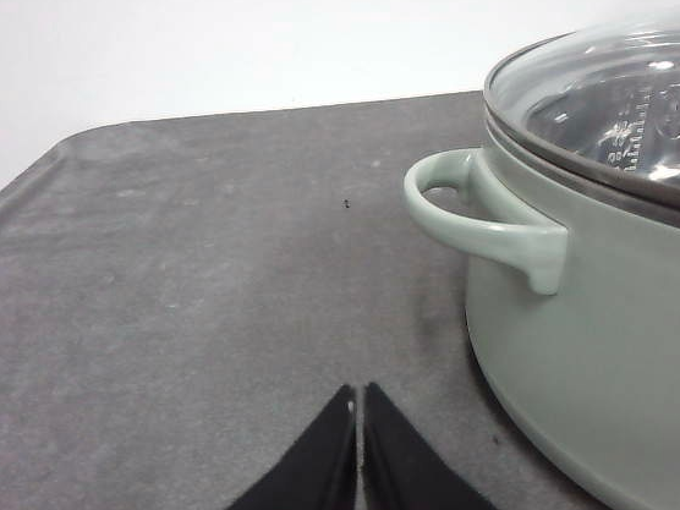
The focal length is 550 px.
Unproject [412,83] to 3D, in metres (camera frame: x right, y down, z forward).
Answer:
(0.093, -0.220, 0.714)

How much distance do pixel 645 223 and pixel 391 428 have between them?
0.092 meters

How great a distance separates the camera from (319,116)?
0.701 meters

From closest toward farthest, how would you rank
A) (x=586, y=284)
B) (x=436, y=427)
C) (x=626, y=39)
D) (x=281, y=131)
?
1. (x=586, y=284)
2. (x=436, y=427)
3. (x=626, y=39)
4. (x=281, y=131)

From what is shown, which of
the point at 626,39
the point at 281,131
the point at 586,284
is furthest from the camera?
the point at 281,131

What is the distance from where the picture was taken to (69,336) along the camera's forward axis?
0.360 metres

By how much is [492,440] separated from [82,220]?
0.404 m

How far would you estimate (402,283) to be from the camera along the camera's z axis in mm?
370

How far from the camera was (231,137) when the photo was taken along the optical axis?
2.195 feet

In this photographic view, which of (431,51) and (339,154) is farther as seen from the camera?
(431,51)

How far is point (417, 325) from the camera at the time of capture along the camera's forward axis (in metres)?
0.331

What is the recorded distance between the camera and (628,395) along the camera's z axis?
0.170 meters

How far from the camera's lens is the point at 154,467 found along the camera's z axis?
0.266m

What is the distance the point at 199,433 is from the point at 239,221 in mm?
226

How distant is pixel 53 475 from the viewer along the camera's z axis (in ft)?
0.881

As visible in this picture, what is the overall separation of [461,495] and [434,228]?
0.113 metres

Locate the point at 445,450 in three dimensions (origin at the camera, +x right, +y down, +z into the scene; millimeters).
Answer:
(49, 91, 254)

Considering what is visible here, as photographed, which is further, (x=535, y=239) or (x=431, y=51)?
(x=431, y=51)

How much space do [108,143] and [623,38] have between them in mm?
593

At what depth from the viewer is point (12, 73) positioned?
0.712 metres

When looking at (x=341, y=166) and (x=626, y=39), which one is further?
(x=341, y=166)

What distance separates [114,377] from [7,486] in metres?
0.074

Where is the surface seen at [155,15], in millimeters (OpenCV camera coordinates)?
(-217, -283, 677)
